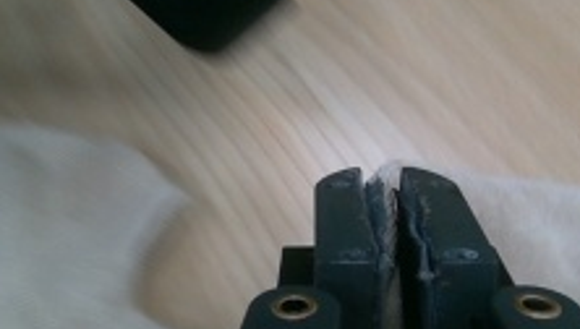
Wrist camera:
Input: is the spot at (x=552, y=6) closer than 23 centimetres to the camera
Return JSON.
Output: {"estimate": true}
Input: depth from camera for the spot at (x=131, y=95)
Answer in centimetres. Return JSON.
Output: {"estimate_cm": 18}
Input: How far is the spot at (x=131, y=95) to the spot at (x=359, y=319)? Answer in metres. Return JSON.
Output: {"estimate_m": 0.13}
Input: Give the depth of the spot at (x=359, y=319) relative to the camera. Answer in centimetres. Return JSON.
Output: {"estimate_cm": 7}
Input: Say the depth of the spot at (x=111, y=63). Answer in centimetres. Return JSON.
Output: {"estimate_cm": 19}
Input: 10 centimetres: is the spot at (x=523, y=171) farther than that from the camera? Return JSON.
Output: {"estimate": true}
